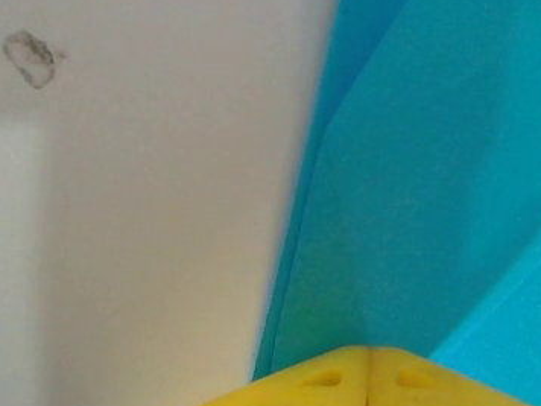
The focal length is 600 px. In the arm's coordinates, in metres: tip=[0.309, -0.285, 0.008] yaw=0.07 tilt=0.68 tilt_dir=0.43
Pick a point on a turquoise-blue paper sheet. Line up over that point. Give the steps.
Turquoise-blue paper sheet: pixel (526, 44)
Spot straight below the gripper: (367, 380)
Error right in the image ≈ 0.030 m
Error up in the image ≈ 0.052 m
Image right, in the arm's axes = (cos(yaw), sin(yaw)) = (cos(0.07), sin(0.07)) = (0.998, 0.070)
Image up, in the arm's axes = (-sin(yaw), cos(yaw)) = (-0.070, 0.998)
Move = error right × image right + error up × image up = 0.030 × (0.998, 0.070) + 0.052 × (-0.070, 0.998) = (0.026, 0.054) m
Target = tip + move = (0.309, -0.285) + (0.026, 0.054) = (0.335, -0.231) m
Length of the move = √(0.026² + 0.054²) = 0.060 m
Lined up before the move (within 0.02 m)? 0.060 ≥ 0.02, so no
